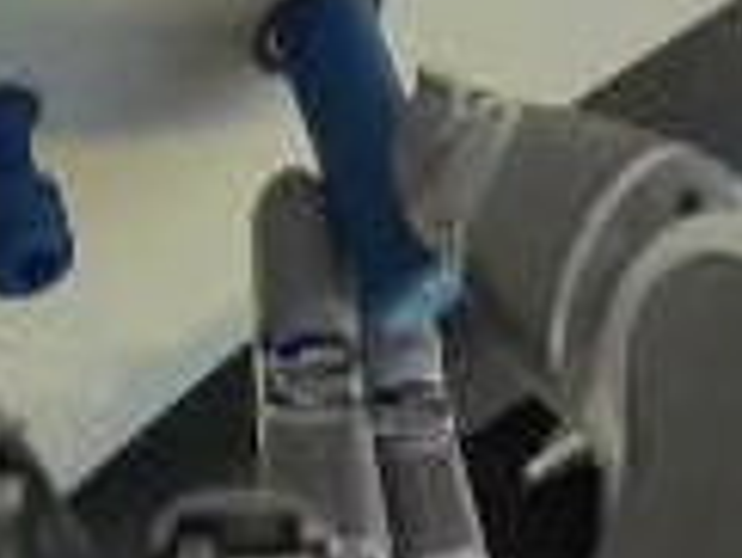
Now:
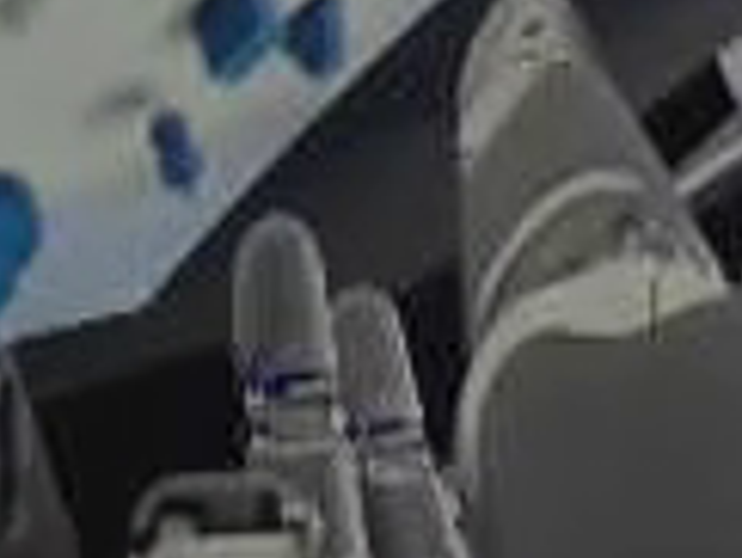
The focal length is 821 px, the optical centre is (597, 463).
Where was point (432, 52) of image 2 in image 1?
[202, 420]
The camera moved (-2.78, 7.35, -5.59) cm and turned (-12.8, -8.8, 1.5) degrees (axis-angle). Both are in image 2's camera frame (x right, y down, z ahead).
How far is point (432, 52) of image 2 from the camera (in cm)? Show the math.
In image 1: (202, 420)
Lens distortion: too large to triangulate
Depth by eye ≈ 34.3 cm
